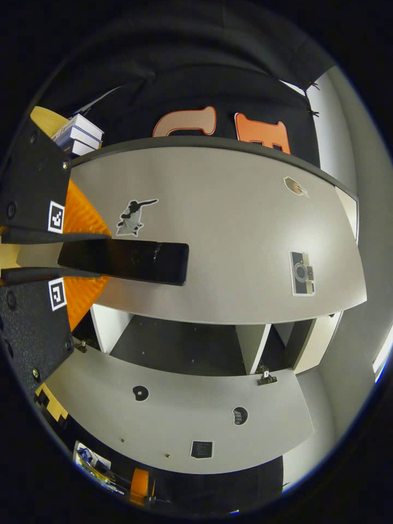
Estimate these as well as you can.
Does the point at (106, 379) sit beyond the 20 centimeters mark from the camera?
Yes.
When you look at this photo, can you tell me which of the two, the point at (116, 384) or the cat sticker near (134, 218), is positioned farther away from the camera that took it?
The point at (116, 384).
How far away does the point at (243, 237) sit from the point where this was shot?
Approx. 18.0 centimeters.
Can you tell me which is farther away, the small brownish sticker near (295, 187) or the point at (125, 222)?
The small brownish sticker near (295, 187).
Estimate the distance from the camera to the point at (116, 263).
Approx. 12.3 centimeters.
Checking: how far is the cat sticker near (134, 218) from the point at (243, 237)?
Approx. 13.9 centimeters.
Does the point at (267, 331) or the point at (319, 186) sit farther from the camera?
The point at (267, 331).
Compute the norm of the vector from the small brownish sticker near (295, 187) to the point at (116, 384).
Approx. 56.8 centimeters.
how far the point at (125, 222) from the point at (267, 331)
Approx. 36.4 centimeters.
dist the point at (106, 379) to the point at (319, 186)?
Approx. 65.9 centimeters.
